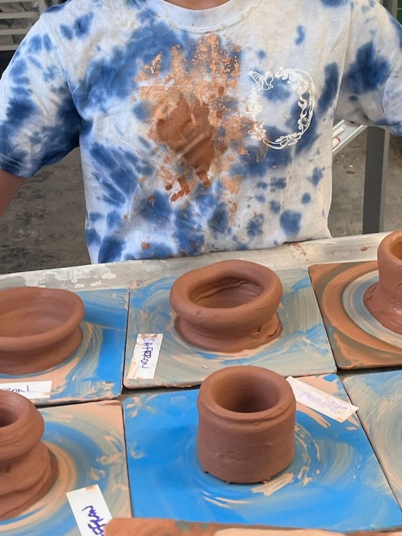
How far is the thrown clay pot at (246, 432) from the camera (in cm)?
82.8
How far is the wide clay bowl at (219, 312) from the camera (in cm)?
103.7
